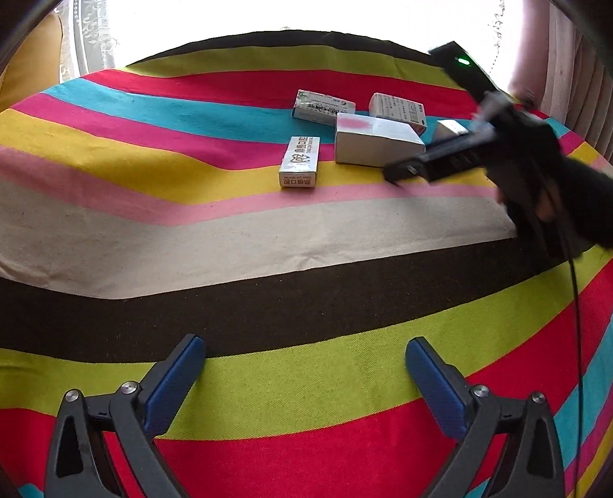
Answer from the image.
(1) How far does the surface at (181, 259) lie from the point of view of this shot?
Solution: 12.4 centimeters
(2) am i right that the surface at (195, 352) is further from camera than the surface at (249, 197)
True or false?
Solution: False
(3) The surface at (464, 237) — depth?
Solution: 14.0 centimeters
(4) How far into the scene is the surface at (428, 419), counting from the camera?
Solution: 7.1 centimeters
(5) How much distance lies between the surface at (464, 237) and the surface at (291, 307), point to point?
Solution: 12.4 centimeters
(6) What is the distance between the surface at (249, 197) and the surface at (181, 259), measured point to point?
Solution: 6.3 centimeters
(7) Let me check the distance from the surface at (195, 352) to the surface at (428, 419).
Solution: 10.0 centimeters
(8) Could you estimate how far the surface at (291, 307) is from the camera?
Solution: 10.7 centimeters
